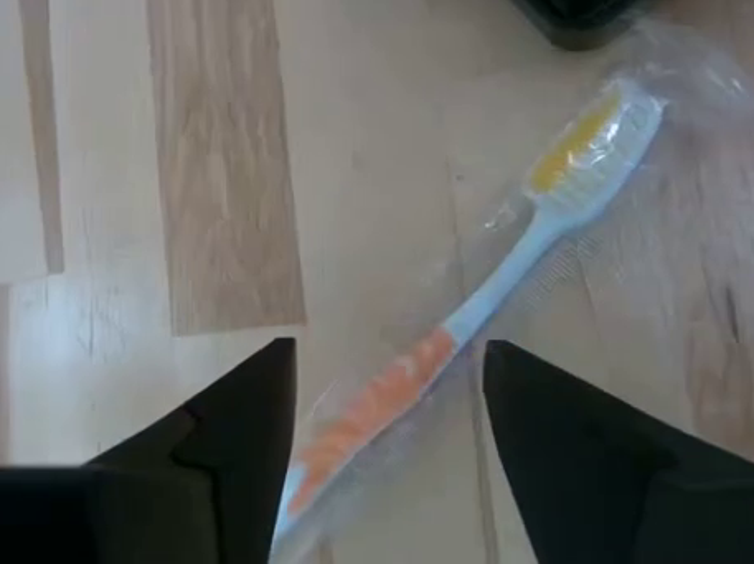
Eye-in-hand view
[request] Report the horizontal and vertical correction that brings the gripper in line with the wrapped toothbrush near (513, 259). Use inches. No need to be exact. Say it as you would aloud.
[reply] Right by one inch; up by one inch.
